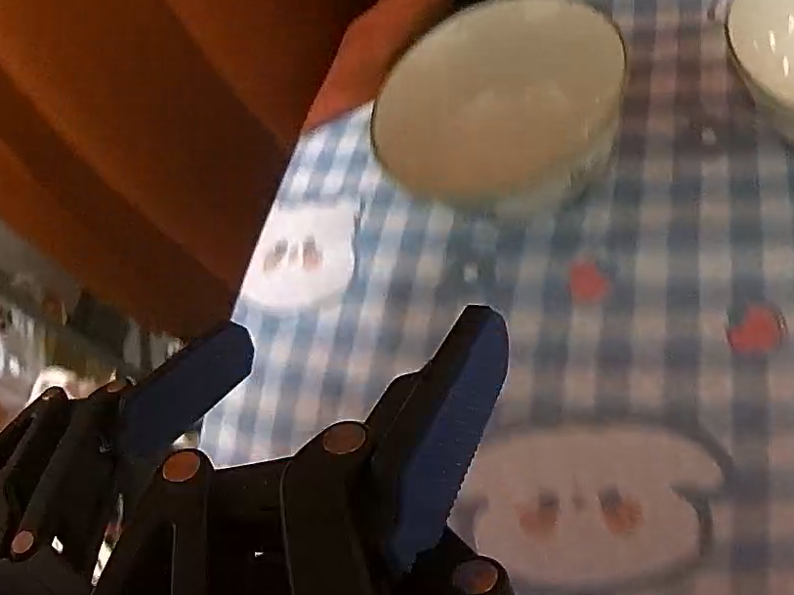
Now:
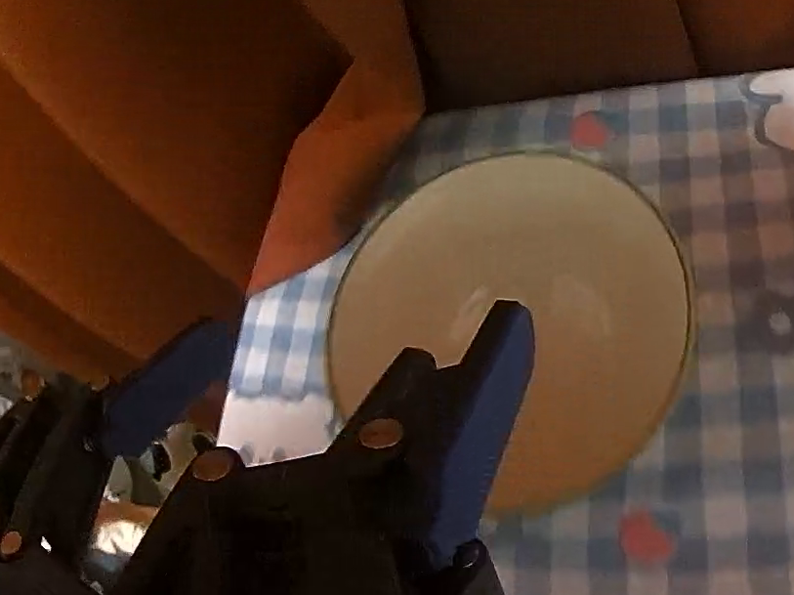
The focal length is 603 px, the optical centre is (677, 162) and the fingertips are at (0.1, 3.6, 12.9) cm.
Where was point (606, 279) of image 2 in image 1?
[569, 80]
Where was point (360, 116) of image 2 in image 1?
out of view
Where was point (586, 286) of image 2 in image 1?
[553, 85]
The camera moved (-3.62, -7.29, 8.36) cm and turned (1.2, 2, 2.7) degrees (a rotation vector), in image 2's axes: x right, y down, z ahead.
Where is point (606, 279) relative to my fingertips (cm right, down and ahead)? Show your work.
Match in image 1: (569, 80)
Lens distortion: small
Without the rotation = (569, 80) rotated by (-1.2, -2, -2.7) degrees = (544, 98)
Disparity in y = 98 - 279 = -181 px
Pixels from centre = 98 - 162 = -64 px
Depth = (focal length * move down - pixels from centre * move ahead) / disparity = (603 * (-7.29) - (-64) * 8.36) / (-181) = (-4395.87 - (-535.04)) / (-181) = -3860.83 / (-181) = 21.3 cm
Right of the camera = (x - centre x) * depth / focal length = (606 - 677) * 21.3 / 603 = -2.5 cm
Down from the camera = (y - centre y) * depth / focal length = (279 - 162) * 21.3 / 603 = 4.1 cm
From the fingertips = (right, down, depth) - fingertips = (-2.5, 4.1, 21.3) - (0.1, 3.6, 12.9) = (-2.6, 0.5, 8.4) cm
Would the fingertips close on that exact spot? no
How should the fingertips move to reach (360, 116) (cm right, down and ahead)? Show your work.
Match in image 1: out of view, so can't triangulate
Depth by eye: about 24.5 cm
Right of the camera: about -14.3 cm
Down from the camera: about -2.1 cm
From the fingertips = (right, down, depth) - fingertips = (-14.3, -2.1, 24.5) - (0.1, 3.6, 12.9) = (-14.4, -5.7, 11.6) cm
Would the fingertips close on that exact spot? no
